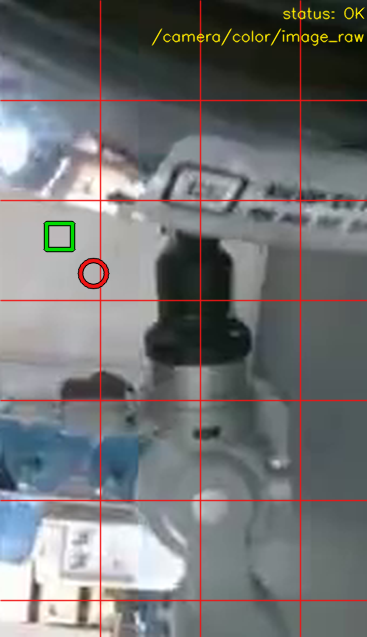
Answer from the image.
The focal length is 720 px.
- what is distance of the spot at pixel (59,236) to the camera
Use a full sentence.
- Seen from the camera, the spot at pixel (59,236) lies at a depth of 3.42 m.
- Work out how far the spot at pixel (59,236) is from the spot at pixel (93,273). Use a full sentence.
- The spot at pixel (59,236) and the spot at pixel (93,273) are 0.23 m apart.
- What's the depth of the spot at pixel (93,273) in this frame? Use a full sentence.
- The spot at pixel (93,273) lies at roughly 3.45 m from the camera.
